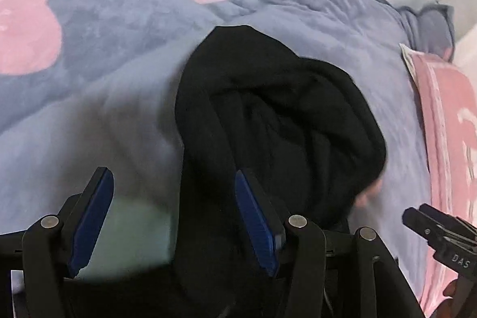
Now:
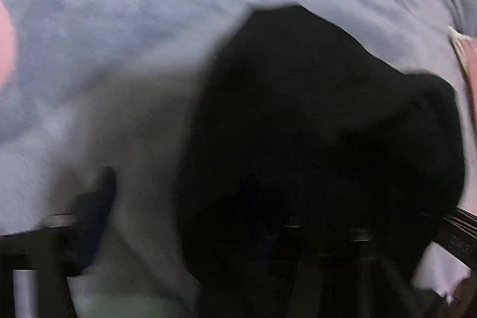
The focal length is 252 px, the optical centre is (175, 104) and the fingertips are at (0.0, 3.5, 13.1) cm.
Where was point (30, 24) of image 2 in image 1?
[74, 26]
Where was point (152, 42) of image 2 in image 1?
[154, 45]
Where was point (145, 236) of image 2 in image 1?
[146, 159]
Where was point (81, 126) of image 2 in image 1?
[109, 93]
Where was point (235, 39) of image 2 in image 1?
[201, 45]
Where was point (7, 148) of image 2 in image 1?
[55, 105]
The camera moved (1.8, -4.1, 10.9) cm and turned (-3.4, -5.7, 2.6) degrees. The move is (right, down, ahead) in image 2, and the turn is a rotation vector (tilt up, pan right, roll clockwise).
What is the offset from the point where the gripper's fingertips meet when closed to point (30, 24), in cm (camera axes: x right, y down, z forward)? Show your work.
Same point in image 1: (74, 26)
Lens distortion: too large to triangulate
Depth by eye ~ 17.6 cm
Right of the camera ~ -12.1 cm
Down from the camera ~ -6.7 cm
From the fingertips = (right, down, depth) - fingertips = (-12.1, -6.7, 17.6) - (0.0, 3.5, 13.1) = (-12.1, -10.2, 4.5) cm
If I closed now, would that point be between the fingertips? no
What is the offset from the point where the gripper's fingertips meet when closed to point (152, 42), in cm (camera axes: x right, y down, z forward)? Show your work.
Same point in image 1: (154, 45)
Lens distortion: small
Without the rotation = (154, 45) rotated by (3.4, 5.7, -2.6) degrees = (176, 30)
Shift in x = 176 - 152 = 24 px
Pixels from centre = 176 - 175 = 1 px
Depth = (focal length * move right - pixels from centre * move ahead) / shift = (252 * 1.8 - 1 * 10.9) / 24 = (453.6 - 10.9) / 24 = 442.7 / 24 = 18.4 cm
Right of the camera ~ -1.8 cm
Down from the camera ~ -4.7 cm
From the fingertips = (right, down, depth) - fingertips = (-1.8, -4.7, 18.4) - (0.0, 3.5, 13.1) = (-1.8, -8.2, 5.3) cm
If I closed now, would that point be between the fingertips? no
